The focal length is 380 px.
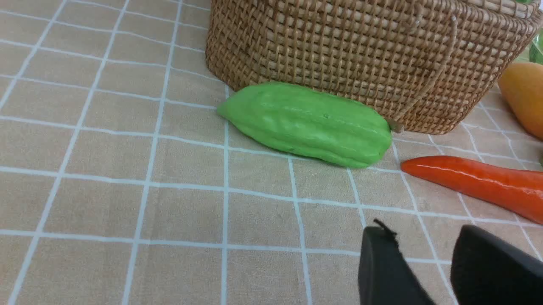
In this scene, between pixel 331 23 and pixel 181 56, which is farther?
pixel 181 56

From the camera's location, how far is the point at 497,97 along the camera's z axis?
1.632ft

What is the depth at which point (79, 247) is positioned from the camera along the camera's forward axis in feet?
0.659

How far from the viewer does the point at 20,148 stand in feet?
0.760

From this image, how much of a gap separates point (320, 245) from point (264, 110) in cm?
10.1

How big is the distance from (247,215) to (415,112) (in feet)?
0.575

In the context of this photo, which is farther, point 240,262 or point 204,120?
point 204,120

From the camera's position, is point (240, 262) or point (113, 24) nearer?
point (240, 262)

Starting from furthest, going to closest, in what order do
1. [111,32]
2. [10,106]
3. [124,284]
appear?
1. [111,32]
2. [10,106]
3. [124,284]

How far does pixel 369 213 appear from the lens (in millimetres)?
281

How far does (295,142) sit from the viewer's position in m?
0.279

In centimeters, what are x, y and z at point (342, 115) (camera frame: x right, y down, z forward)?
(5.0, -3.1, 28.0)

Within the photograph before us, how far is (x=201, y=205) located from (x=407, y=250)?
14.4cm

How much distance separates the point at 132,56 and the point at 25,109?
3.98 inches

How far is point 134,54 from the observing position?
12.98 inches

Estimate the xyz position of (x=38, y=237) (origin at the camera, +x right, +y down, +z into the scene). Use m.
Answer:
(-0.121, 0.041, 0.199)

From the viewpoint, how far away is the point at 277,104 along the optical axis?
0.274m

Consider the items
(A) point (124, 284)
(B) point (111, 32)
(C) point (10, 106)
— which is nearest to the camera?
(A) point (124, 284)

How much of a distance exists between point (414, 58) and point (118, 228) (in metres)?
0.232

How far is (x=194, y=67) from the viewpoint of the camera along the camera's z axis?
13.47 inches

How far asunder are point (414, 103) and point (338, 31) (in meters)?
0.093

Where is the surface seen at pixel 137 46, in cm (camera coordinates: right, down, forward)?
(-12.0, -9.8, 33.9)

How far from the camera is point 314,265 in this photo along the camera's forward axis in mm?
236
